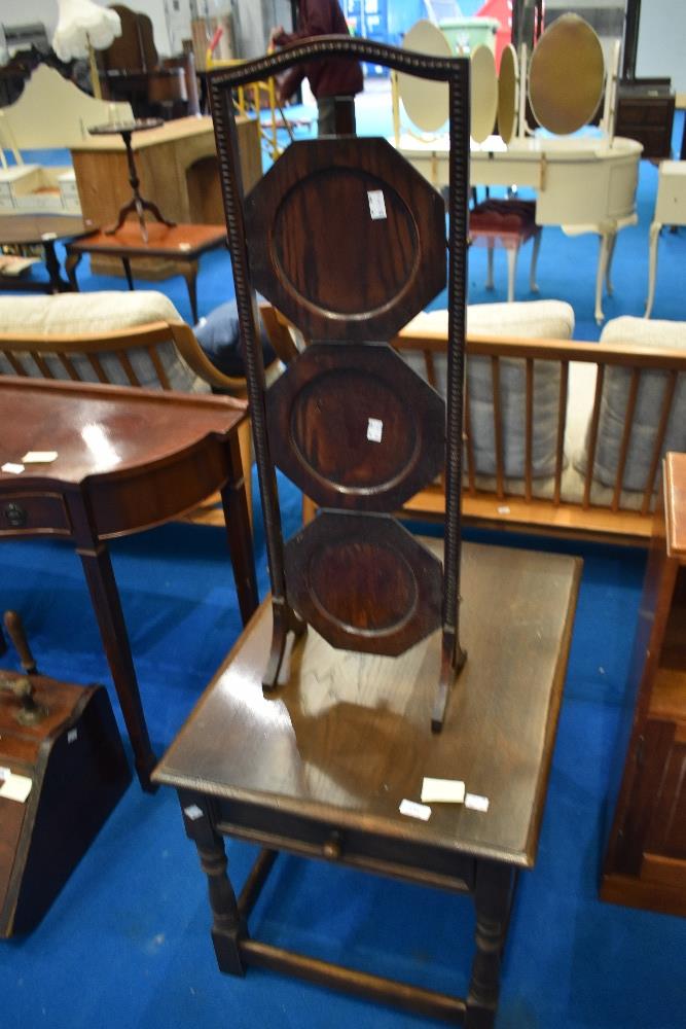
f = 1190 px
The table drawer at (346, 845) — how long is it? Reply in plain English. The length of the table drawer at (346, 845) is about 1.3 feet.
How far into the scene is the octagonal wooden tier at (346, 238), counting from the camera? Reply in plain English. The distance from the camera to the octagonal wooden tier at (346, 238) comes out to 5.2 feet.
how wide the coffee table top at (388, 719) is? Reply in plain English. The coffee table top at (388, 719) is roughly 1.5 feet across.
how wide is the octagonal wooden tier at (346, 238), more than 0.6 feet? True or false? true
I want to know how far the tapered table leg at (119, 654) is from the camera. Reply in plain English. The estimated depth of the tapered table leg at (119, 654) from the camera is 7.4 feet.
Can you estimate how long the small wooden stand is? Reply in plain English. A ruler laid along the small wooden stand would read about 1.5 feet.
